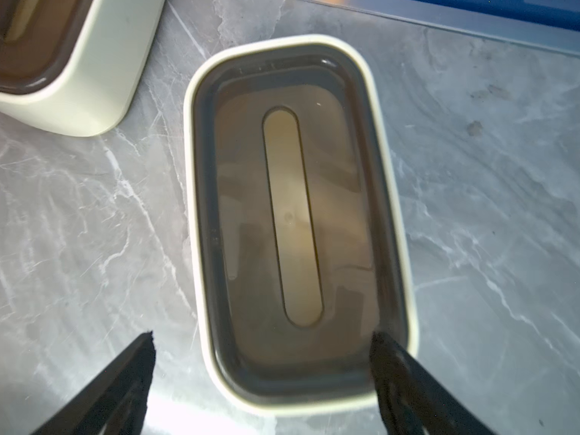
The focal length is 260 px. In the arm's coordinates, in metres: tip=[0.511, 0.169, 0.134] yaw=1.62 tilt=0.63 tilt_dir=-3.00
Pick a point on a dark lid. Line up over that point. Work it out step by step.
Dark lid: at (303, 278)
Where the gripper would land: (270, 314)
Offset right in the picture ≈ 0.018 m
Offset up in the picture ≈ 0.018 m
Picture right, in the arm's axes = (cos(yaw), sin(yaw)) = (cos(1.62), sin(1.62)) = (-0.049, 0.999)
Picture up, in the arm's axes = (-sin(yaw), cos(yaw)) = (-0.999, -0.049)
Move = offset right * picture right + offset up * picture up = 0.018 * (-0.049, 0.999) + 0.018 * (-0.999, -0.049) = (-0.019, 0.017) m
Target = tip + move = (0.511, 0.169) + (-0.019, 0.017) = (0.492, 0.186) m
Distance to move = sqrt((-0.019)^2 + 0.017^2) = 0.025 m
Lined up before the move (within 0.02 m)? 0.025 >= 0.02, so no
